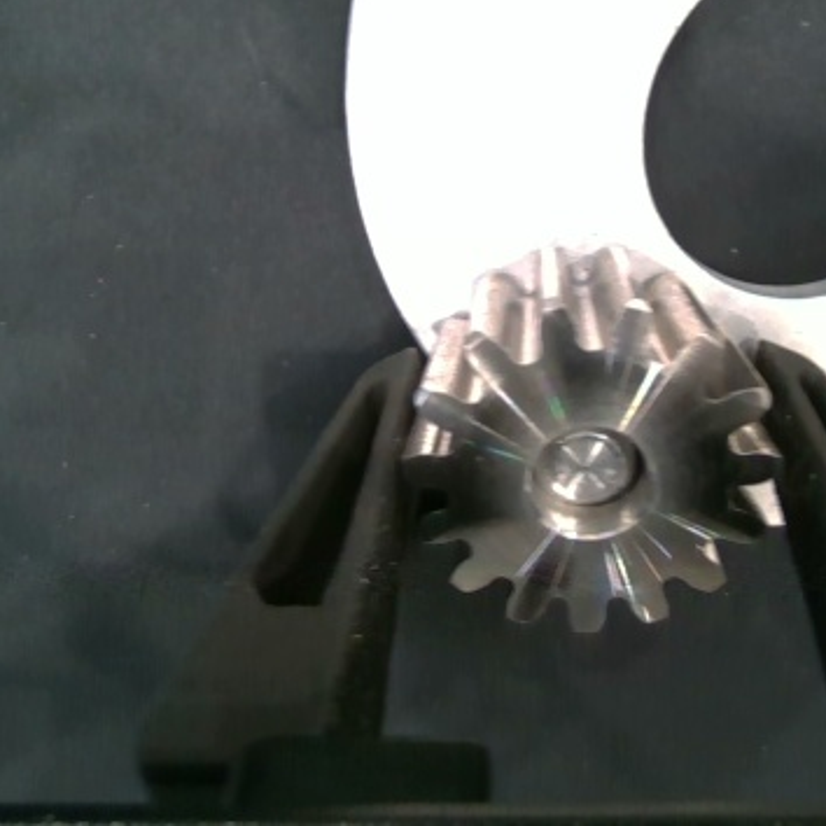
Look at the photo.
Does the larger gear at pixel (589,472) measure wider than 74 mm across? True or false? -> False.
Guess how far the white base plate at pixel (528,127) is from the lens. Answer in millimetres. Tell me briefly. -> It's 113 mm away.
